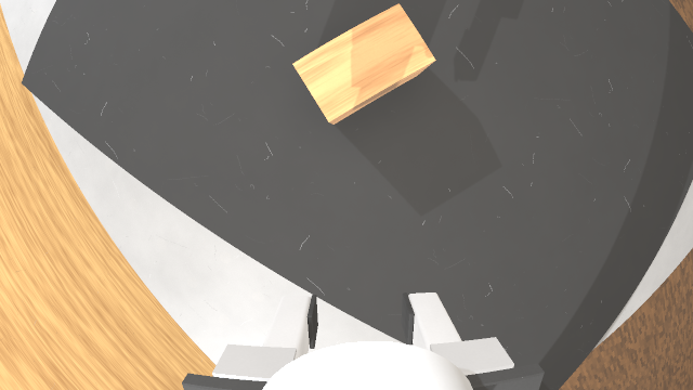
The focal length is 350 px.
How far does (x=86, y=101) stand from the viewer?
0.238 m

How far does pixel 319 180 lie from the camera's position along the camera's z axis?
0.817ft

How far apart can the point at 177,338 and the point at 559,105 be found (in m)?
0.682

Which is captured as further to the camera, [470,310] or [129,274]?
[129,274]

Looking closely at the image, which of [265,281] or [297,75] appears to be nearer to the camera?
[297,75]

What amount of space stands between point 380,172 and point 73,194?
2.005 feet

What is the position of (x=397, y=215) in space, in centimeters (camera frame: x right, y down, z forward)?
(3.8, 1.5, 25.3)

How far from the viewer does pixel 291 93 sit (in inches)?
9.38

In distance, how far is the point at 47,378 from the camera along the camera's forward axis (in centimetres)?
28.3

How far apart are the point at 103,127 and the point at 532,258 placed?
1.247 ft

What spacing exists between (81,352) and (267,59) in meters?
0.476

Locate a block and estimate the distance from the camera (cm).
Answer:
(364, 63), 17.9 cm

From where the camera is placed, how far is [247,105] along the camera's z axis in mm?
240

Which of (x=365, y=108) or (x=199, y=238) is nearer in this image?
(x=365, y=108)

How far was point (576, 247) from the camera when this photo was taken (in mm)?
257

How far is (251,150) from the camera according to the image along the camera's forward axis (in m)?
0.246

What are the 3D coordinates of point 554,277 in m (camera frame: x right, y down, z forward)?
(0.184, 0.073, 0.262)

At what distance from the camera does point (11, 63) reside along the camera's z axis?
0.469m
